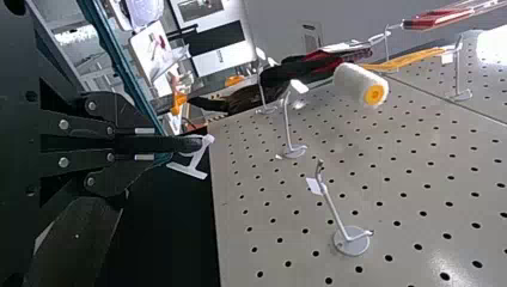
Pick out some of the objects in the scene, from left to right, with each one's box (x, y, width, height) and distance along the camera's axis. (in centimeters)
- yellow tool: [171, 91, 17, 25], 50.3 cm
- yellow tool: [225, 75, 20, 12], 50.8 cm
- white metal hook: [256, 61, 20, 54], 55.1 cm
- white metal hook: [283, 88, 24, 71], 40.0 cm
- white metal hook: [316, 159, 57, 97], 25.1 cm
- white paint roller: [334, 63, 55, 45], 29.3 cm
- yellow tool: [360, 48, 86, 24], 35.5 cm
- white metal hook: [447, 35, 27, 67], 41.4 cm

